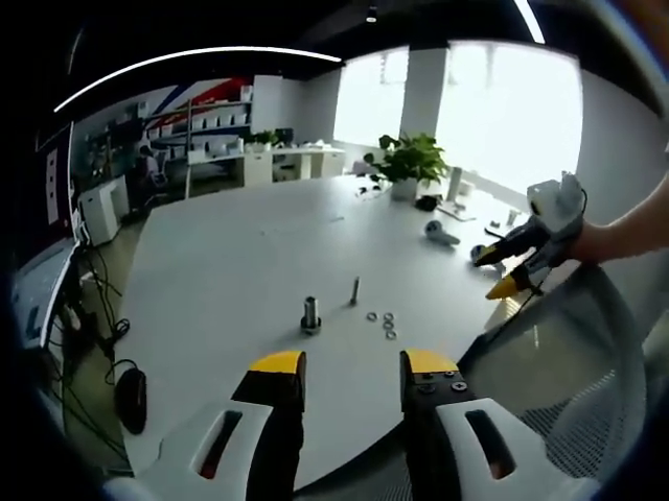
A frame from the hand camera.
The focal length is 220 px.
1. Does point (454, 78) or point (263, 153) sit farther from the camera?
point (263, 153)
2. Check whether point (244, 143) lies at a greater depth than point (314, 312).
Yes
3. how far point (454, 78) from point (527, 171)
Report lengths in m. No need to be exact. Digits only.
1.5
